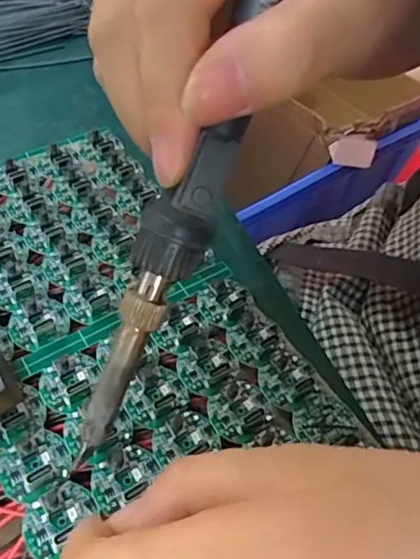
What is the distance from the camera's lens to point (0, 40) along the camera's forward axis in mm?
327

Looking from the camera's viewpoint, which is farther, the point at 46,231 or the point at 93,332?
the point at 46,231

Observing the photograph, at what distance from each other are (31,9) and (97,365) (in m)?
0.279

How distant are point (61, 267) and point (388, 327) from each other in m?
0.207

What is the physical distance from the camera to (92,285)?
0.678 feet

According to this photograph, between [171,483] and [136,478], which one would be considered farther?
[136,478]

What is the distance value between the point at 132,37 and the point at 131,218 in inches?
4.42

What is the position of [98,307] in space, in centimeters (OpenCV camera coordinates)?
(-4.3, 1.0, 20.1)

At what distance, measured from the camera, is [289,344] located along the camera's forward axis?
0.207 meters

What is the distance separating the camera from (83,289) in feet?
0.671

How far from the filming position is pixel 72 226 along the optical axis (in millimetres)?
221

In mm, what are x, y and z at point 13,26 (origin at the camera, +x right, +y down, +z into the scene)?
(-131, -170, 334)

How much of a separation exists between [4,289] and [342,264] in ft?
0.687

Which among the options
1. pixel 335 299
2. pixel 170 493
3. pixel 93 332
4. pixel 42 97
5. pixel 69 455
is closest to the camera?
pixel 170 493

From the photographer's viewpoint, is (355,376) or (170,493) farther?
(355,376)

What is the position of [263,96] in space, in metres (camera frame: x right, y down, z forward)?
(0.012, -0.042, 0.123)

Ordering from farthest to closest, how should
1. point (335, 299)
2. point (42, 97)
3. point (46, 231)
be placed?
point (335, 299) → point (42, 97) → point (46, 231)

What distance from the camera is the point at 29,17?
340mm

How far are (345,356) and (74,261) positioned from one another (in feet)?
0.592

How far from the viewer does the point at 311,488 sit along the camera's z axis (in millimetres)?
123

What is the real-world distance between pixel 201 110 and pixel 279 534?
0.087 metres

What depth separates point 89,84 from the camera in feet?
1.029

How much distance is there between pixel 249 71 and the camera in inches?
4.64
